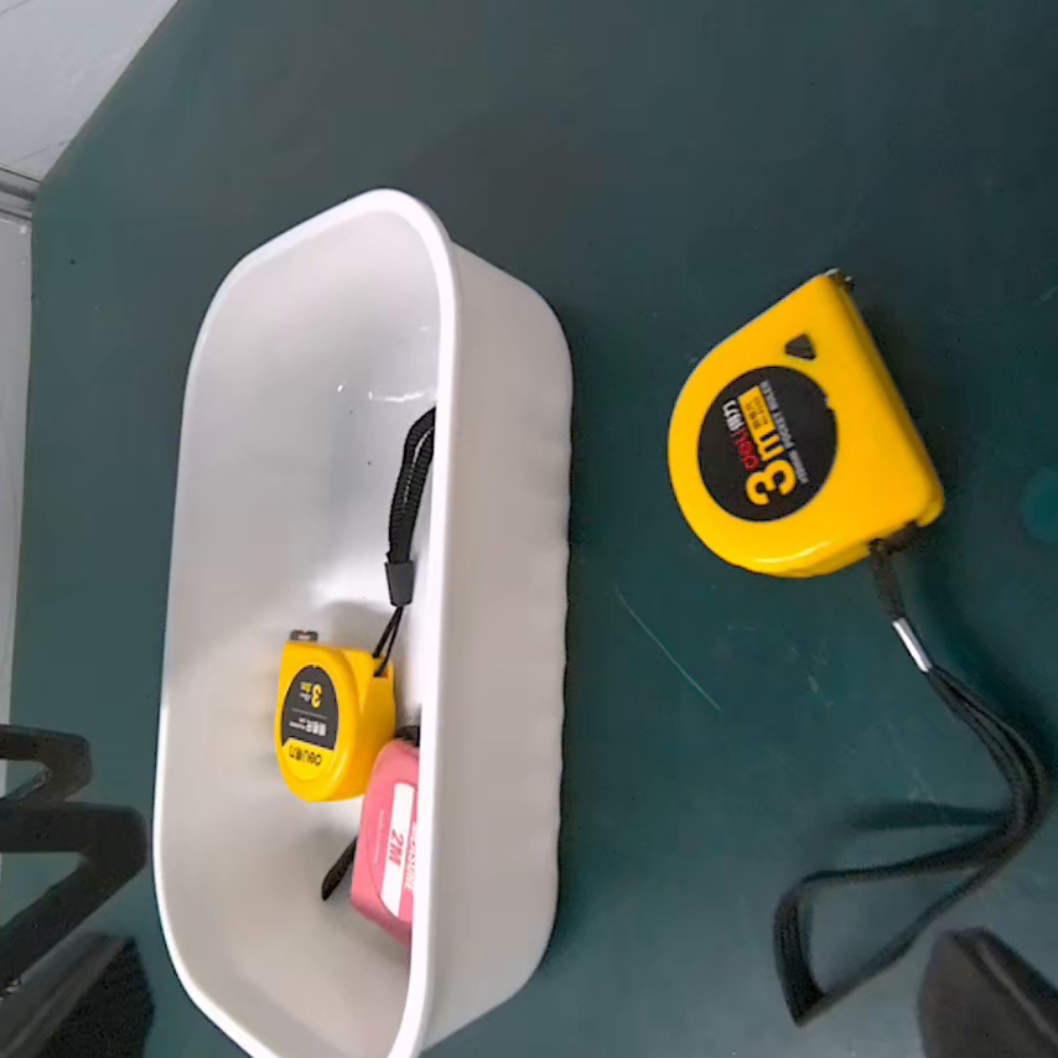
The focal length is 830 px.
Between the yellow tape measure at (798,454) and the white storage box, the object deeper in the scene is the white storage box.
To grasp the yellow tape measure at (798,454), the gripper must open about 2.2 inches.
